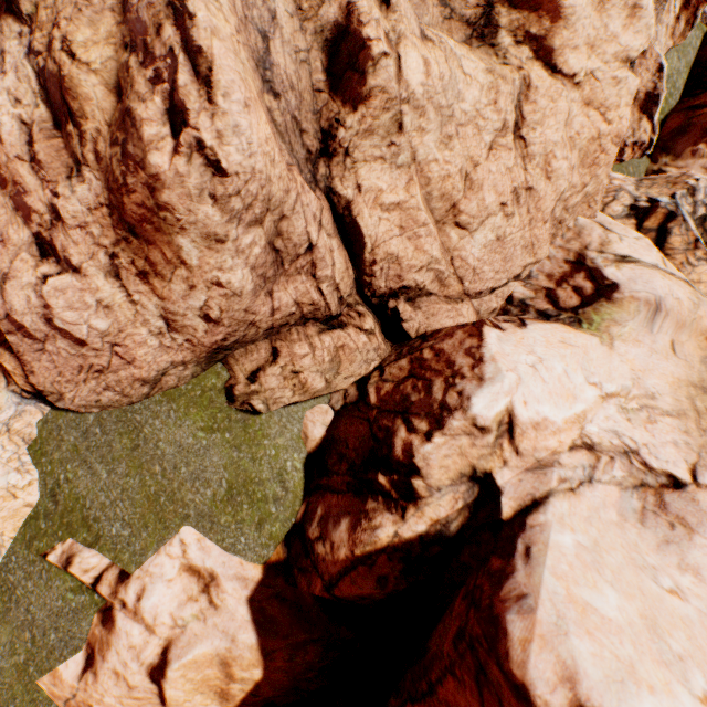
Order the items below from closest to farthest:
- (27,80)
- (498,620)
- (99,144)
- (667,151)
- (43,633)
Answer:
(498,620)
(99,144)
(27,80)
(43,633)
(667,151)

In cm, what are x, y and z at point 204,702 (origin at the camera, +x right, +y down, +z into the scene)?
(-246, 577, 586)

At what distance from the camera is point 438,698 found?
394 centimetres

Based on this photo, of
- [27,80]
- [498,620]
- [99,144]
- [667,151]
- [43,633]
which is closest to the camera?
[498,620]

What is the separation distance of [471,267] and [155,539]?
778cm

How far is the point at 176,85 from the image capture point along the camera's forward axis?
13.8 feet

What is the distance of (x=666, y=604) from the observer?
13.5 ft

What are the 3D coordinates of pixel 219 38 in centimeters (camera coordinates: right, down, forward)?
(-160, -377, 423)

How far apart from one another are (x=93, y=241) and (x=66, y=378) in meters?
2.78

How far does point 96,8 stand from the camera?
4812 mm

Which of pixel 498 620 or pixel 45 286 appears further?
pixel 45 286

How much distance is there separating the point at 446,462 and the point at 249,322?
13.0 feet

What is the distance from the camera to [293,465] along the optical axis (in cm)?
662

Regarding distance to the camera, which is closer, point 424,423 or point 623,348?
point 424,423

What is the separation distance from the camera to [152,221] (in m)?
4.89

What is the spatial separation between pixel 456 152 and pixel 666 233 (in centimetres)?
516

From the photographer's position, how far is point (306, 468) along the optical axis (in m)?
6.70

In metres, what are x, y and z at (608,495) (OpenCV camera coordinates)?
(3.78, 2.11, 5.25)

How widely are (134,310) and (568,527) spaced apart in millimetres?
7173

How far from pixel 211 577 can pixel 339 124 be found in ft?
25.6

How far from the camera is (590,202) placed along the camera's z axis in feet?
24.8

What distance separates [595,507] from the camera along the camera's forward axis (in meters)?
5.11
